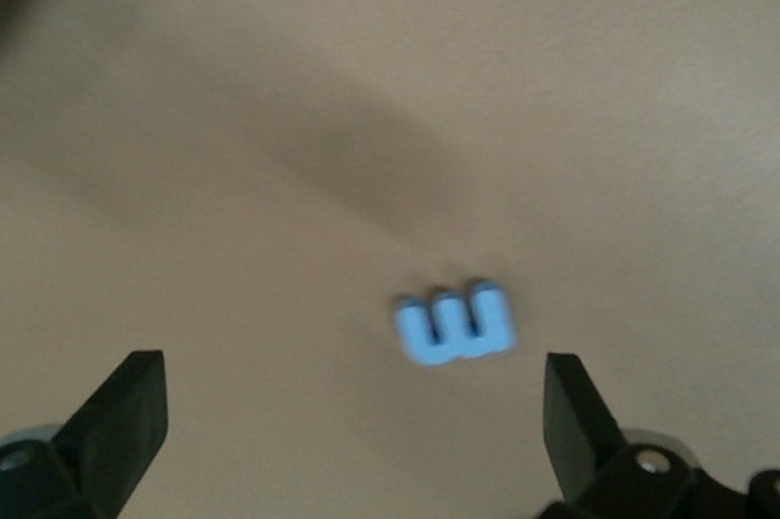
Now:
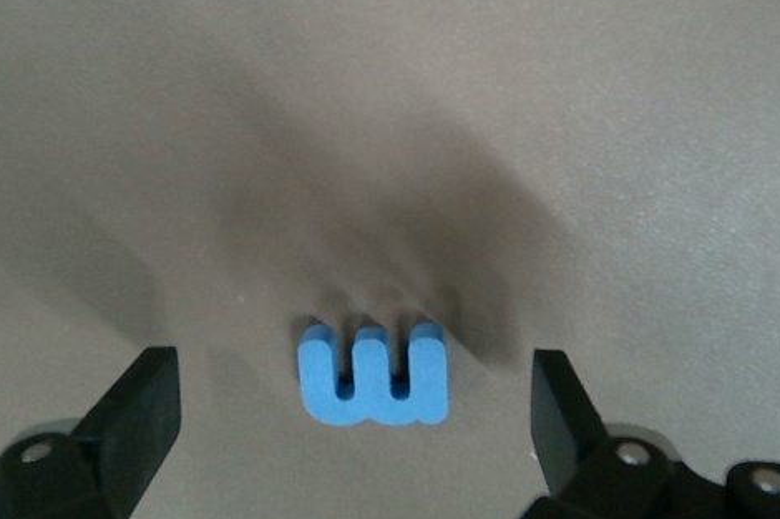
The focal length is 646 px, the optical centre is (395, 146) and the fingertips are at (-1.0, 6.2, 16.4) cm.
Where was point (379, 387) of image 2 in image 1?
[458, 332]
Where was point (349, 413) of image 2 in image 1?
[439, 355]
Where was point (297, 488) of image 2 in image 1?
[413, 417]
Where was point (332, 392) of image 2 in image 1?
[424, 342]
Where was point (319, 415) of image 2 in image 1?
[417, 360]
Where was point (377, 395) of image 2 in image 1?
[457, 338]
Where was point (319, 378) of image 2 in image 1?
[413, 334]
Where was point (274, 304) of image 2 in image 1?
[373, 286]
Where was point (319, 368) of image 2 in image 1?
[412, 327]
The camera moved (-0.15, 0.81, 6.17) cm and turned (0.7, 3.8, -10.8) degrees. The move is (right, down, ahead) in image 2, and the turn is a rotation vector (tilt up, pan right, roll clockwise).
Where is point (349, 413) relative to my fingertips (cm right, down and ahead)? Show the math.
Same point in image 1: (439, 355)
Lens distortion: small
Corrected for the turn = (439, 355) rotated by (-0.7, -3.8, 10.8) degrees = (356, 364)
Shift in y = 364 - 413 = -49 px
Pixels from centre = 364 - 146 = 218 px
Depth = (focal length * move down - pixels from centre * move ahead) / shift = (646 * 0.81 - 218 * 6.17) / (-49) = (523.26 - 1345.06) / (-49) = -821.8 / (-49) = 16.8 cm
Right of the camera = (x - centre x) * depth / focal length = (349 - 395) * 16.8 / 646 = -1.2 cm
Down from the camera = (y - centre y) * depth / focal length = (413 - 146) * 16.8 / 646 = 6.9 cm
Offset = (right, down, depth) - fingertips = (-1.2, 6.9, 16.8) - (-1.0, 6.2, 16.4) = (-0.2, 0.7, 0.4) cm
Between the fingers? yes
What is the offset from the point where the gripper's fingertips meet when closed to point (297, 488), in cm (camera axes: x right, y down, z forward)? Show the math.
Same point in image 1: (413, 417)
Lens distortion: small
Corrected for the turn = (413, 417) rotated by (-0.7, -3.8, 10.8) degrees = (318, 422)
Shift in y = 422 - 488 = -66 px
Pixels from centre = 422 - 146 = 276 px
Depth = (focal length * move down - pixels from centre * move ahead) / shift = (646 * 0.81 - 276 * 6.17) / (-66) = (523.26 - 1702.92) / (-66) = -1179.66 / (-66) = 17.9 cm
Right of the camera = (x - centre x) * depth / focal length = (297 - 395) * 17.9 / 646 = -2.7 cm
Down from the camera = (y - centre y) * depth / focal length = (488 - 146) * 17.9 / 646 = 9.5 cm
Offset = (right, down, depth) - fingertips = (-2.7, 9.5, 17.9) - (-1.0, 6.2, 16.4) = (-1.7, 3.3, 1.5) cm
Between the fingers? no
